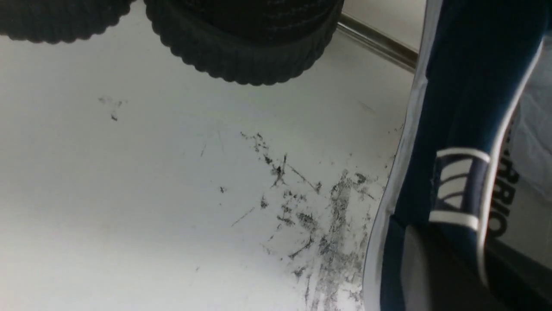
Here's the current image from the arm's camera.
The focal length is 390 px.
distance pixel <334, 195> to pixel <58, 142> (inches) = 7
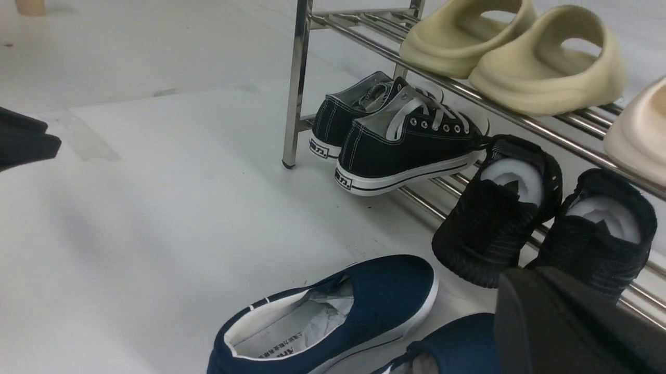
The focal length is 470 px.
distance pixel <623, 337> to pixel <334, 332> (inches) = 13
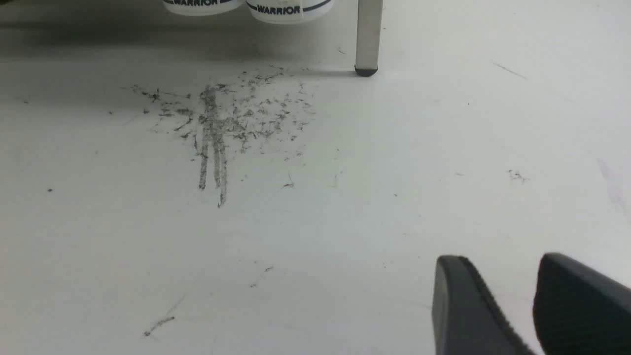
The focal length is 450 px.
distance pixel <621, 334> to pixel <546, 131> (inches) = 12
